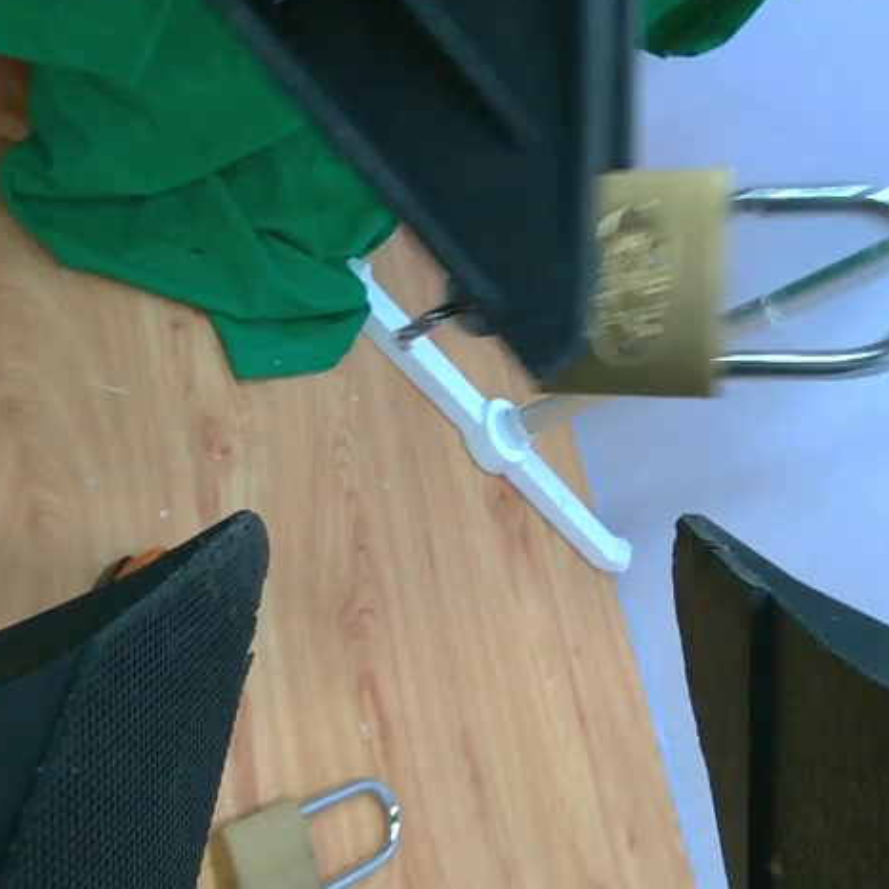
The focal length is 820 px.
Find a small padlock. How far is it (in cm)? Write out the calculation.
Position in the image: (655, 344)
Opposite edges: (630, 394), (643, 172)
Apparent size = √((643 - 630)² + (394 - 172)²) = 222 px
True size ≈ 3.6 cm
Distance = focal length × true size / apparent size = 820 × 3.6 / 222 = 13.3 cm
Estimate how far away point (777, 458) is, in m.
0.715
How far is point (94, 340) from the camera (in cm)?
42.5
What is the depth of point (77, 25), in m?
0.310
